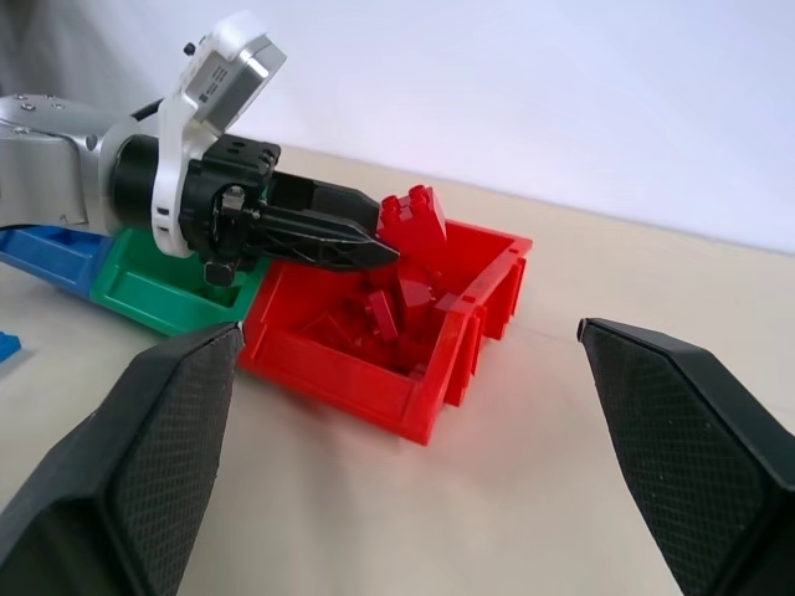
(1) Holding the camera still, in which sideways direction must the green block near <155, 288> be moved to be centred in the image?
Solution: right
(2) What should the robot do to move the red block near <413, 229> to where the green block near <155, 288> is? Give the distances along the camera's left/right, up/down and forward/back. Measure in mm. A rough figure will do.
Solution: left 158 millimetres, then down 30 millimetres, then forward 54 millimetres
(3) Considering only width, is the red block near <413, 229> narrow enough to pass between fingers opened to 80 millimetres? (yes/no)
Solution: yes
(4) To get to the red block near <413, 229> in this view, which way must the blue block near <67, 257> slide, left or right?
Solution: right
